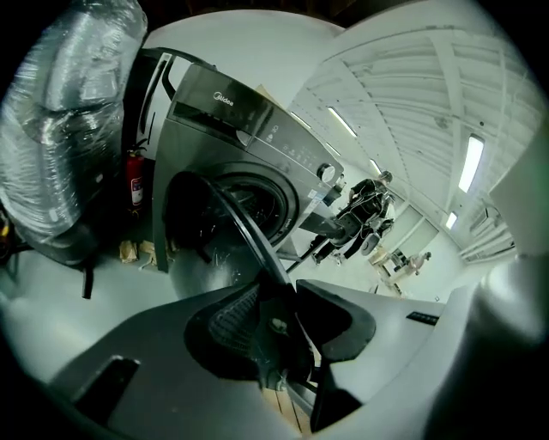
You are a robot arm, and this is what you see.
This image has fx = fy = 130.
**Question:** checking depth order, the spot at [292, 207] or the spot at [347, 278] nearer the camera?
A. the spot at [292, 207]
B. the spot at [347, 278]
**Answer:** A.

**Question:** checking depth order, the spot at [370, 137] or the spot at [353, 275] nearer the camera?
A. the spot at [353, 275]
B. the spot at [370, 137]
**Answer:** A.

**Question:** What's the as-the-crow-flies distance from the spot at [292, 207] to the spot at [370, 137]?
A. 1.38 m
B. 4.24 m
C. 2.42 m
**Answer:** B.

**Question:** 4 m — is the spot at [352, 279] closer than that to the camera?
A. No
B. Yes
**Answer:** B.

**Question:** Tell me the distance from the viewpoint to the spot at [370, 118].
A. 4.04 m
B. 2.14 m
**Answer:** B.

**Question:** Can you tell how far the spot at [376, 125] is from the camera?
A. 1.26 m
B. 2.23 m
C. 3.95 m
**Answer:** B.

